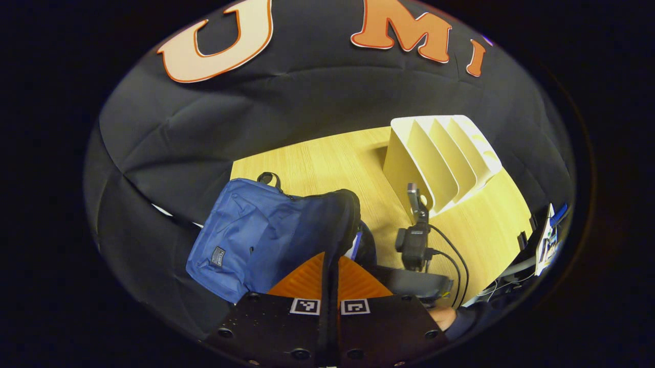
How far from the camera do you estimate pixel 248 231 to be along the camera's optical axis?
304mm

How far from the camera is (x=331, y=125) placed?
1.783 ft

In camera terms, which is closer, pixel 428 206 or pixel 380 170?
pixel 428 206

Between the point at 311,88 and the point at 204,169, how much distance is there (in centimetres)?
49.5

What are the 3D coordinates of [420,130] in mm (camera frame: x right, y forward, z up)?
(252, 363, 180)

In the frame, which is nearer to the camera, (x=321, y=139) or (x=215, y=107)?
(x=215, y=107)

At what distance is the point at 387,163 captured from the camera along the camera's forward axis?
46.5 centimetres

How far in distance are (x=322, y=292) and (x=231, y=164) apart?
65.6 centimetres

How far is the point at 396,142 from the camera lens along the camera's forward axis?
368 millimetres

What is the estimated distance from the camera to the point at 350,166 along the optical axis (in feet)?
1.75

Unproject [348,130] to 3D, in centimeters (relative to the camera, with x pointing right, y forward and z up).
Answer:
(8.3, 59.1, 25.8)

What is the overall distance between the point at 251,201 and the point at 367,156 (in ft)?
1.34

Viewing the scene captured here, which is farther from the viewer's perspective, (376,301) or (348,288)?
(348,288)

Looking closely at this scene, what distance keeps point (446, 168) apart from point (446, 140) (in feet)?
0.42

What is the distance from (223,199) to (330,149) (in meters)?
0.41

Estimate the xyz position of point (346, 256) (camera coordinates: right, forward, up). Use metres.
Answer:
(0.017, 0.132, -0.068)

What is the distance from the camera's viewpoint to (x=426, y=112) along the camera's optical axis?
53.7cm

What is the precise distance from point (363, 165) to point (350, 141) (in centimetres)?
14.0

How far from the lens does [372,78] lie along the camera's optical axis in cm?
35.8

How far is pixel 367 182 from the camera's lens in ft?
1.62

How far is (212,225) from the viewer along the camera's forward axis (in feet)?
0.97

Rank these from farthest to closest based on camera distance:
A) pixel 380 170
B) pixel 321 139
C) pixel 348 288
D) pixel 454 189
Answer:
pixel 321 139 → pixel 380 170 → pixel 454 189 → pixel 348 288

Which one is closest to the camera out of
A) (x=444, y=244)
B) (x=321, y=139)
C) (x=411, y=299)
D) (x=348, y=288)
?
(x=411, y=299)
